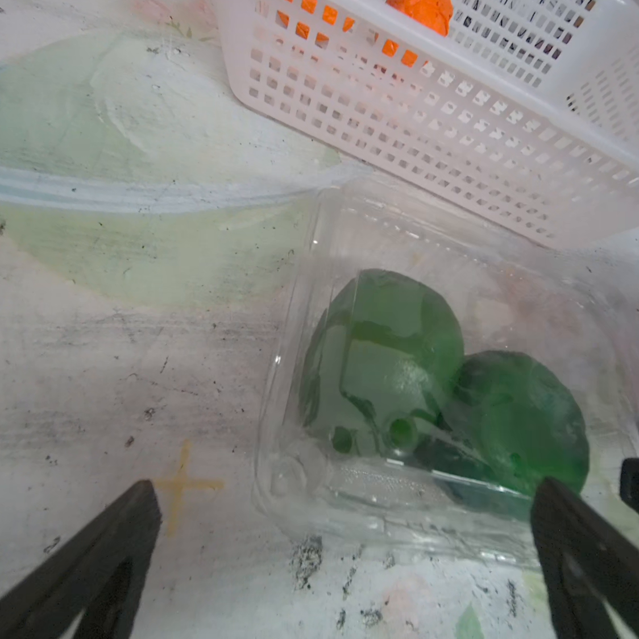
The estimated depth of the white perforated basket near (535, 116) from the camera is 19.4 centimeters.
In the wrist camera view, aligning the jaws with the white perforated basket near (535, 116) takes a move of 9.3 centimeters to the right and 7.3 centimeters up.
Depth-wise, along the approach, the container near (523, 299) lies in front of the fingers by 17.0 centimeters.
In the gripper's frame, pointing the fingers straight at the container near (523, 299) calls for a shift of 11.9 centimeters to the right and 3.8 centimeters down.
